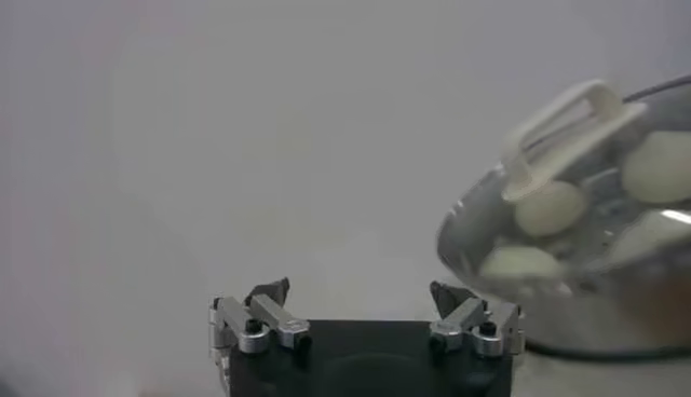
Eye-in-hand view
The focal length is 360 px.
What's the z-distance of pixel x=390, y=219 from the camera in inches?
approximately 20.5in
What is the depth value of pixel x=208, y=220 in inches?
approximately 20.9in
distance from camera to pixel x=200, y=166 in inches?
approximately 20.2in
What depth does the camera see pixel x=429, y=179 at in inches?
approximately 19.9in
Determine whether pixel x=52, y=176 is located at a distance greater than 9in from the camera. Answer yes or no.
yes
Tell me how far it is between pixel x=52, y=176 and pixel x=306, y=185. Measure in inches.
approximately 15.0in
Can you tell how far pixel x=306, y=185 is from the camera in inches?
approximately 20.2in
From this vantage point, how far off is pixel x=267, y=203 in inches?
approximately 20.5in
